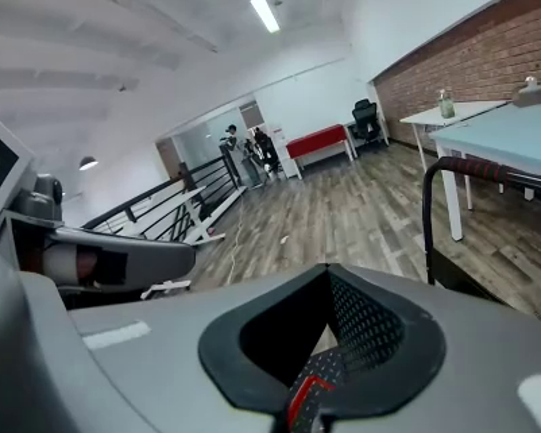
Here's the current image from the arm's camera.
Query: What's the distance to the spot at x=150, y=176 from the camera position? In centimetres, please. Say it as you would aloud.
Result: Five hundred forty centimetres
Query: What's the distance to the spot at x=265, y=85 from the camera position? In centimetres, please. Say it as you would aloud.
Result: Three hundred eighty-eight centimetres
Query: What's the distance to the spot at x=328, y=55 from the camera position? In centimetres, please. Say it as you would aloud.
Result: Three hundred twenty-seven centimetres
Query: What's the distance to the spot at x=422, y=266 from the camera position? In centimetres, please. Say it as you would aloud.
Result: One hundred centimetres
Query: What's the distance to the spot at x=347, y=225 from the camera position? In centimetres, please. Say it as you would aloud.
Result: One hundred eighty-one centimetres
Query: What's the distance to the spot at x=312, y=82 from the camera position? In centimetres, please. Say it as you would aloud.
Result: Three hundred sixty-one centimetres
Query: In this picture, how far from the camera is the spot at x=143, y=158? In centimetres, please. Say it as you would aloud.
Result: Five hundred twenty-one centimetres
